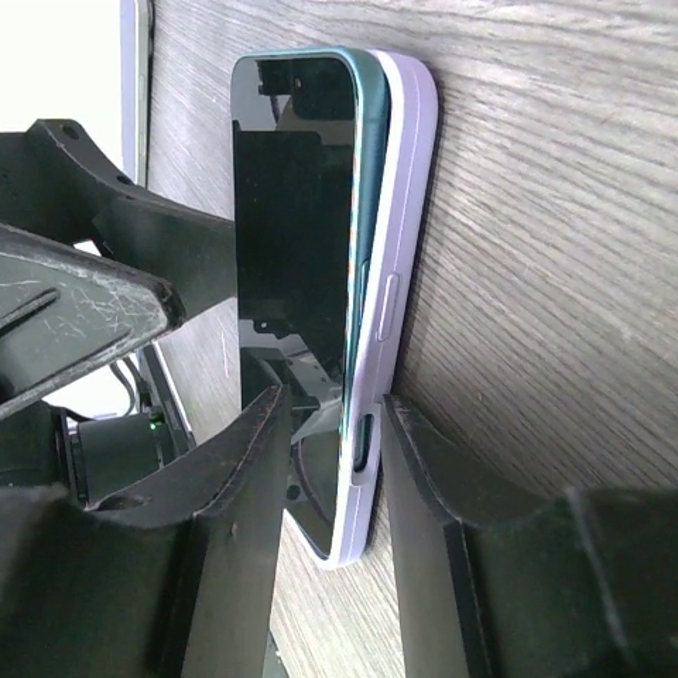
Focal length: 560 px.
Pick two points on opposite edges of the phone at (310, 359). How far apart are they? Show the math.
Physical span ≈ 14.4 cm
Endpoints: (310, 50), (310, 544)
Span in the image = 544 − 50 = 494 px
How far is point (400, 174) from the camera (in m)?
0.12
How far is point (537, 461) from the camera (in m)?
0.11
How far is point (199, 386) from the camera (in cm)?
34.4
